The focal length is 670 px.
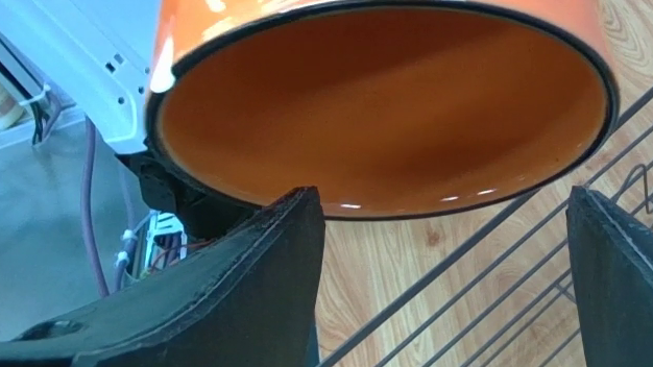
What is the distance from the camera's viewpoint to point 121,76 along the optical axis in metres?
0.552

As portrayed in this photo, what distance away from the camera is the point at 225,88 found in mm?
147

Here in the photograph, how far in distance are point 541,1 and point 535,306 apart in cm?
46.7

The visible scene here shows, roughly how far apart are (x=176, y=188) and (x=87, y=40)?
0.475 ft

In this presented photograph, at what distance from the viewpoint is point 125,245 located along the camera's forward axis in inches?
29.22

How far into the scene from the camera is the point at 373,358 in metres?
0.554

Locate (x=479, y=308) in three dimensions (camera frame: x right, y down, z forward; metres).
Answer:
(0.126, 0.102, 0.546)

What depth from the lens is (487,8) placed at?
0.094 m

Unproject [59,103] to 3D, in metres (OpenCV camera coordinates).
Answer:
(-0.340, -0.107, 0.940)

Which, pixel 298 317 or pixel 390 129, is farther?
pixel 390 129

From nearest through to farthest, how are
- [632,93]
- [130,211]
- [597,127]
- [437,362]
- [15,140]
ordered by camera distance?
[597,127] < [437,362] < [632,93] < [130,211] < [15,140]

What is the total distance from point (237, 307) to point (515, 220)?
1.707 feet

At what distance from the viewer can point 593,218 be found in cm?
11.8

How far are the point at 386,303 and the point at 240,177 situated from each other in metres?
0.442

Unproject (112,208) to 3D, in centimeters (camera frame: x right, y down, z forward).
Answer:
(-22.8, 2.4, 78.9)

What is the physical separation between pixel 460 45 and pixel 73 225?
71.1 centimetres

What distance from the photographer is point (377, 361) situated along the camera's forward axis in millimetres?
552

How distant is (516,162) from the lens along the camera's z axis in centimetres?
15.0

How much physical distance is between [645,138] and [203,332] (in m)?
0.592

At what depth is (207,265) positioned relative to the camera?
10.4cm

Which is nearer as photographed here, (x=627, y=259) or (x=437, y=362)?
(x=627, y=259)

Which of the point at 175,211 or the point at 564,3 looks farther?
the point at 175,211

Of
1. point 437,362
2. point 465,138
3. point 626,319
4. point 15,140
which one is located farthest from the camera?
point 15,140
